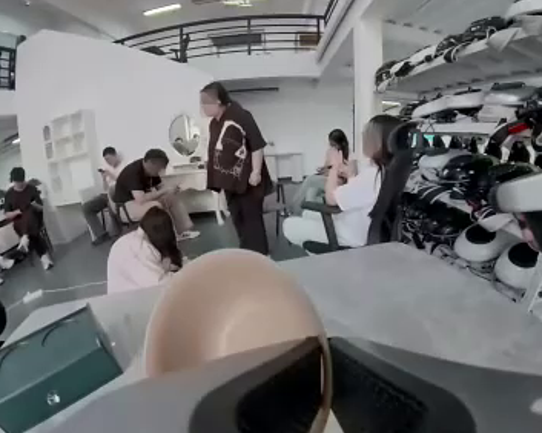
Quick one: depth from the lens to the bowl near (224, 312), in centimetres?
Approx. 12.9 cm
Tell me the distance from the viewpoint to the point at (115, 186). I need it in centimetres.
Approx. 237.7 cm
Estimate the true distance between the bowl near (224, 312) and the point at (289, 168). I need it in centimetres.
Approx. 558.5 cm
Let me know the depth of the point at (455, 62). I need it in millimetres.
Approx. 937 mm
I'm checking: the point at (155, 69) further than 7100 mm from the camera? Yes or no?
No
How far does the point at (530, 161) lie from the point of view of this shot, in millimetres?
Approx. 896 mm
